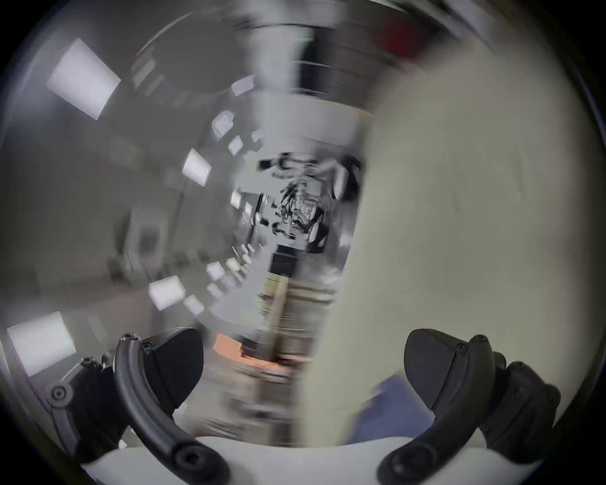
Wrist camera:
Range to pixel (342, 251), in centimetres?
231 centimetres
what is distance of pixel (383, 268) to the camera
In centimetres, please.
62 centimetres
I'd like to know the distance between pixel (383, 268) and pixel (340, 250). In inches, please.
71 inches
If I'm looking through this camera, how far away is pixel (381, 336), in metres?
0.49 metres
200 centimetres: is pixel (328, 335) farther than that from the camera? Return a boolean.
false
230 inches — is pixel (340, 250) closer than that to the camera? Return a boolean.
true
